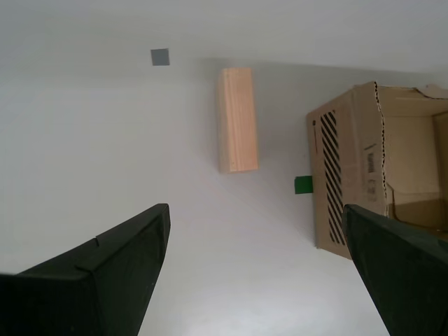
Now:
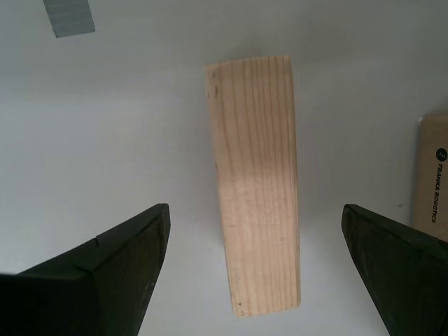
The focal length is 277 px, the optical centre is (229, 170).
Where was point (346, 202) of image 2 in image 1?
[278, 150]
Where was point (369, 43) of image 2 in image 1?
[281, 81]
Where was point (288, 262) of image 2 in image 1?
[253, 143]
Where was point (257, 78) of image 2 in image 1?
[240, 74]
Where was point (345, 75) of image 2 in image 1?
[272, 92]
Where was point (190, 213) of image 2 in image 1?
[203, 149]
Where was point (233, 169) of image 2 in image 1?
[232, 103]
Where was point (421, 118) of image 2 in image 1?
[306, 113]
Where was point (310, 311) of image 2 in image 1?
[265, 216]
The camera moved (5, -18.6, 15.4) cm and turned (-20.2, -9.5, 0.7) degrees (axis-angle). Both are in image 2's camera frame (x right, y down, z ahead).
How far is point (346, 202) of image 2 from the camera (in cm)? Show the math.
Same point in image 1: (278, 150)
Lens distortion: small
With the camera's turn undone = (278, 150) rotated by (20.2, 9.5, -0.7) degrees = (334, 40)
Shift in y = 40 − 202 = -162 px
Pixels from centre = 40 − 170 = -130 px
Depth = (focal length × move down − pixels from centre × move ahead) ÷ shift = (277 × (-18.6) − (-130) × 15.4) ÷ (-162) = (-5152.2 − (-2002)) ÷ (-162) = -3150.2 ÷ (-162) = 19.4 cm
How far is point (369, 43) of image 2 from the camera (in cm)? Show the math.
Same point in image 1: (281, 81)
Lens distortion: small
With the camera's turn undone = (281, 81) rotated by (20.2, 9.5, -0.7) degrees = (346, -57)
Shift in y = -57 − 43 = -100 px
Pixels from centre = -57 − 170 = -227 px
Depth = (focal length × move down − pixels from centre × move ahead) ÷ shift = (277 × (-18.6) − (-227) × 15.4) ÷ (-100) = (-5152.2 − (-3495.8)) ÷ (-100) = -1656.4 ÷ (-100) = 16.6 cm
